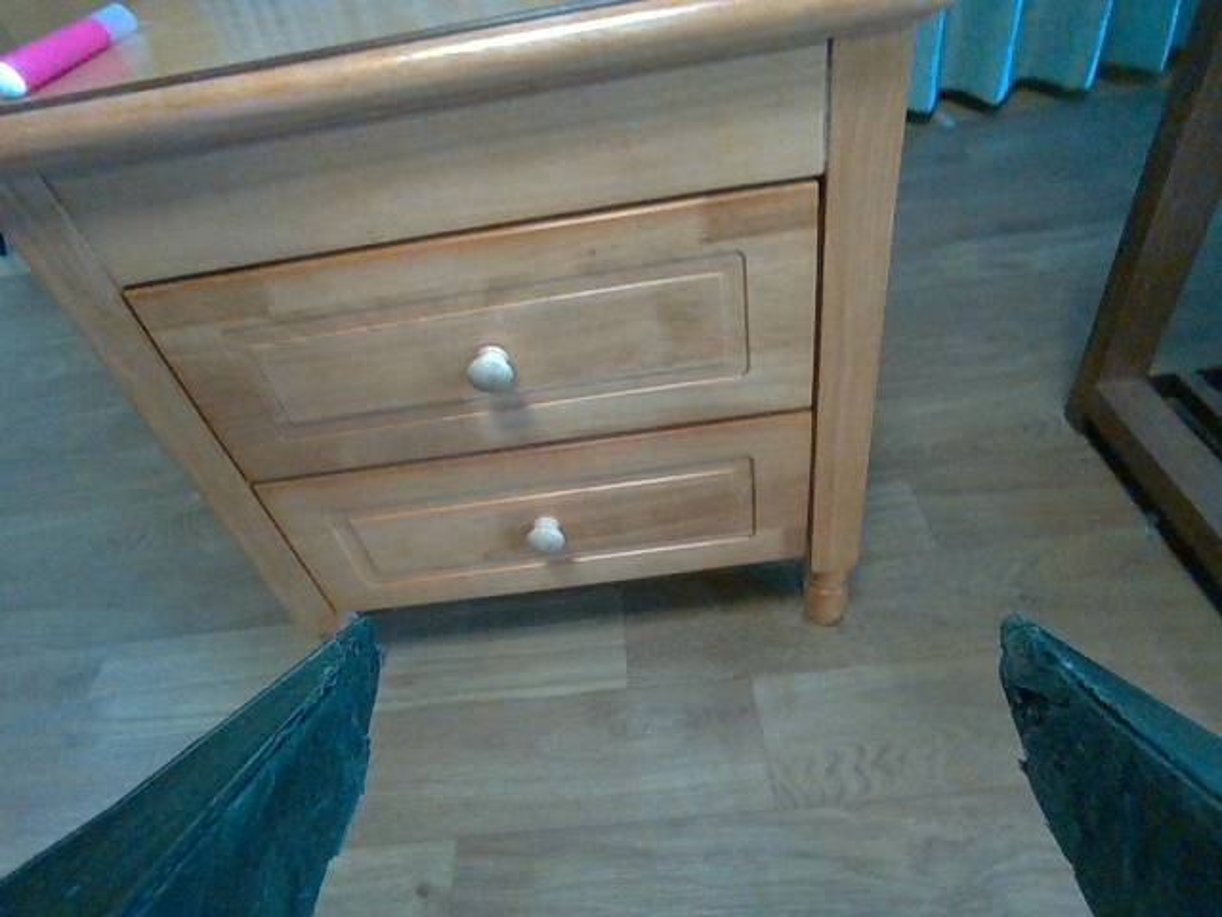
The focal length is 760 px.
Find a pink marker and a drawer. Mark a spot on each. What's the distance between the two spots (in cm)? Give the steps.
Pink marker: at (69, 39), depth: about 38.4 cm
Drawer: at (669, 314), depth: about 42.6 cm
Offset across the image: about 33.5 cm
Depth offset = 42.6 - 38.4 = 4.2 cm
Straight-line distance = sqrt(offset across the image^2 + depth offset^2) = sqrt(33.5^2 + 4.2^2) = 33.8 cm
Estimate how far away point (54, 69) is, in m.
0.36
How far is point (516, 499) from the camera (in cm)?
52.4
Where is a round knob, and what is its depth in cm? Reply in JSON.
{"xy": [489, 371], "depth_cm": 42.7}
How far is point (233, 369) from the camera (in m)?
0.44
